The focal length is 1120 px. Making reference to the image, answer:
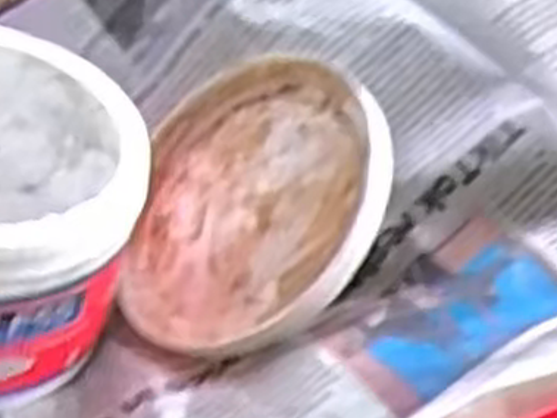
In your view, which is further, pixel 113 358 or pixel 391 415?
pixel 113 358

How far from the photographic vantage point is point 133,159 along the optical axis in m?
0.350

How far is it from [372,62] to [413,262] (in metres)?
0.076

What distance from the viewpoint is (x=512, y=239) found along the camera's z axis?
1.162 ft

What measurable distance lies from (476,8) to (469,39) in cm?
1.3

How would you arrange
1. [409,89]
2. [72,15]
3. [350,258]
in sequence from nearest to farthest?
1. [350,258]
2. [409,89]
3. [72,15]

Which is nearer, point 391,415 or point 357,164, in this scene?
point 391,415

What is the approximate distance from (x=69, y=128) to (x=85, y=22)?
82 mm

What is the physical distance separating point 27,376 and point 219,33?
0.146m

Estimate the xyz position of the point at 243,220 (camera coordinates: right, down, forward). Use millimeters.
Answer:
(-12, 4, 381)

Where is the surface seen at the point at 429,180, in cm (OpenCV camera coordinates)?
(5.0, -0.9, 36.8)

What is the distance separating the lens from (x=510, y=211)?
1.183 feet

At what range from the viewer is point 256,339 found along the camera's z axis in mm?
358

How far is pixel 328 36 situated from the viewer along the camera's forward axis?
40.4cm

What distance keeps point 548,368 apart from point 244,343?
104mm

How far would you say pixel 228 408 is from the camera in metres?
0.338

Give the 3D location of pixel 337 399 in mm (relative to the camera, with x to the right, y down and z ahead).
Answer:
(17, 54, 316)

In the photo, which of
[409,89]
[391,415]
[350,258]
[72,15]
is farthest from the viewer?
[72,15]

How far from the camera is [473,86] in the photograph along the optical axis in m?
0.375

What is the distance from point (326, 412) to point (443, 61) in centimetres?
13.5

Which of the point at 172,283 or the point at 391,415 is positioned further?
the point at 172,283

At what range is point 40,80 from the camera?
38.2 centimetres

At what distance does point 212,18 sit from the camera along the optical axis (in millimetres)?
424
